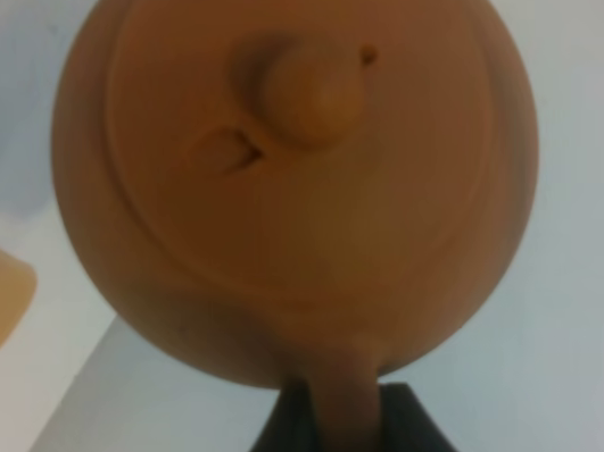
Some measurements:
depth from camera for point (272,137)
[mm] Close to 119 mm.
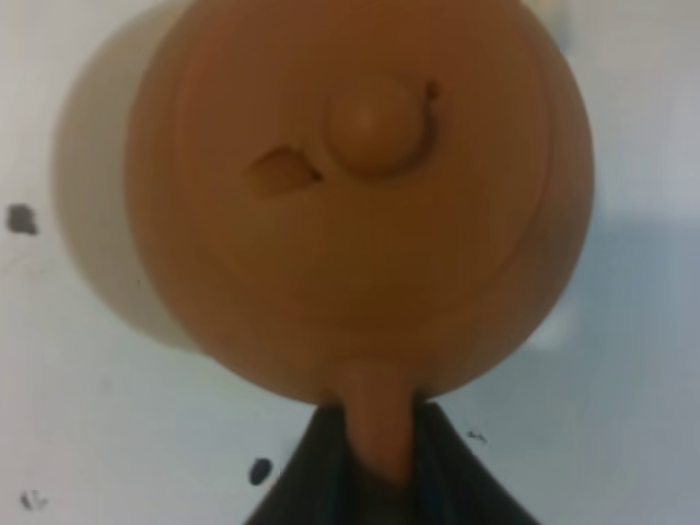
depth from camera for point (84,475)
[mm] Close to 211 mm.
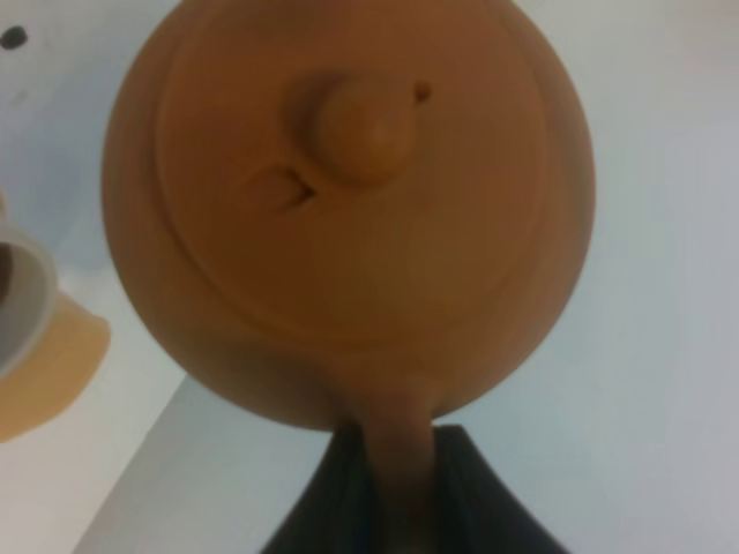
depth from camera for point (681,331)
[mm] Close to 424 mm.
